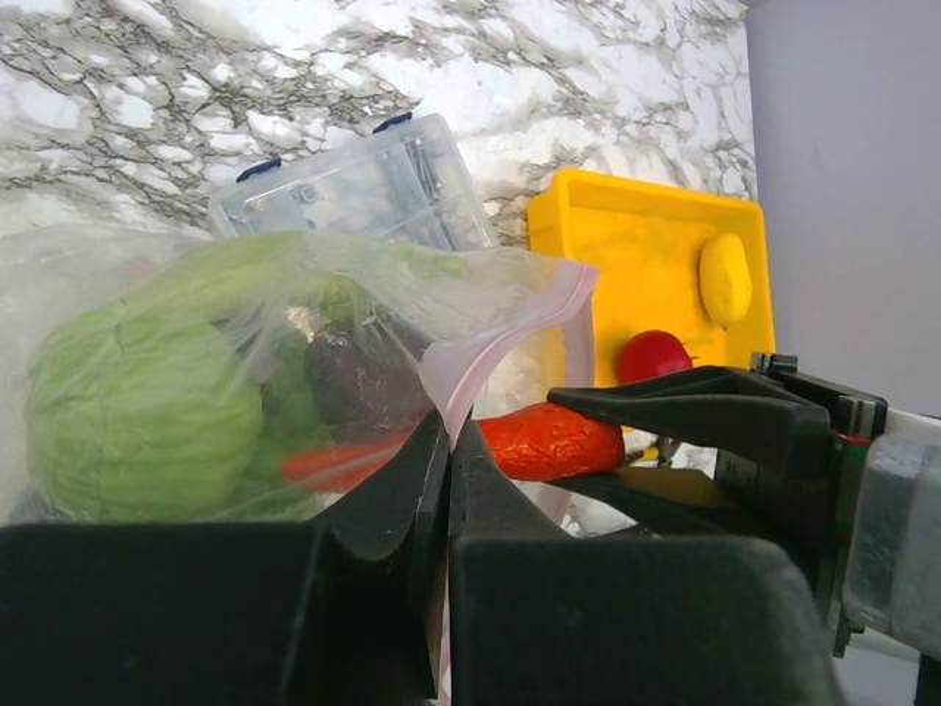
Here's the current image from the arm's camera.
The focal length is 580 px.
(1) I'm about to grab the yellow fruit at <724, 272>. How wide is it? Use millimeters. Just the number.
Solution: 60
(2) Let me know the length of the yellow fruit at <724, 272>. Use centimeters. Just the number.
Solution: 11.8
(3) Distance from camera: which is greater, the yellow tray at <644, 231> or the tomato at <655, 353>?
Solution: yellow tray
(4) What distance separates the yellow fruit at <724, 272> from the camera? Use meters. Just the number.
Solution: 0.707
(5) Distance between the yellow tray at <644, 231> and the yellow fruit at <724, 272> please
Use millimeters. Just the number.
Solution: 120
